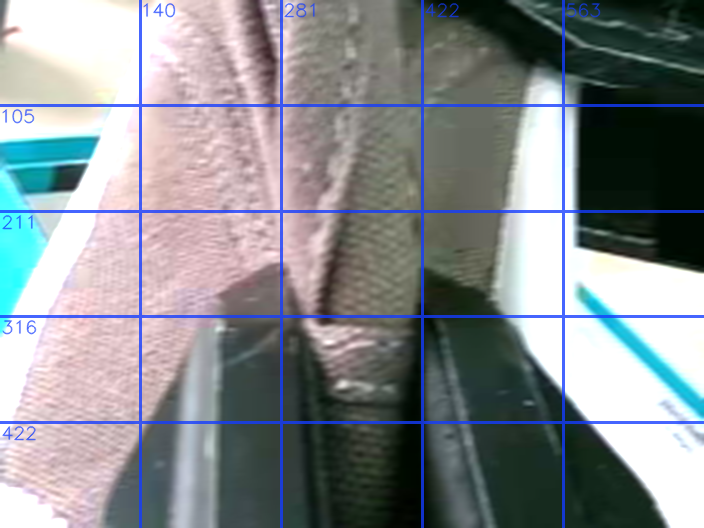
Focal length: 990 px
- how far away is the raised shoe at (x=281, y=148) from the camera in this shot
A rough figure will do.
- 9 centimetres
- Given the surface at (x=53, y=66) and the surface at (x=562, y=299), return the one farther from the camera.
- the surface at (x=53, y=66)
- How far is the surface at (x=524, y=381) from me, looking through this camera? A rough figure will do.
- 7 centimetres
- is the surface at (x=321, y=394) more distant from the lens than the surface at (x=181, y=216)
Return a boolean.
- false
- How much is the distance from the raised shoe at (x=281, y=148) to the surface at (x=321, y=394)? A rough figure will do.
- 2 centimetres
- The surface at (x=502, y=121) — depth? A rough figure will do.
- 11 centimetres
